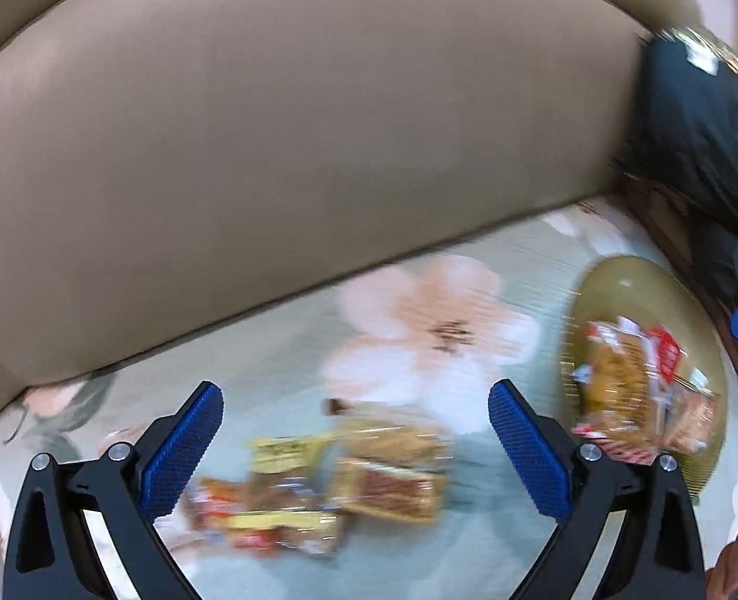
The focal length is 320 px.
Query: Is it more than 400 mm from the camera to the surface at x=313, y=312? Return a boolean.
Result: False
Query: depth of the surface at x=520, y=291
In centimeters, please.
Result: Around 29.9 cm.
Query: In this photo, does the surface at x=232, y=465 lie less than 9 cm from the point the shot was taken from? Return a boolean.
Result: False
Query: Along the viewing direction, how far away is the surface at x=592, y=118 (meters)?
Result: Around 0.261 m.
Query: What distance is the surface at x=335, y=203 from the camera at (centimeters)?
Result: Around 24.3 cm.
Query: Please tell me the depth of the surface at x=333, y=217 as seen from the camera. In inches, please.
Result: Around 10.0 in.
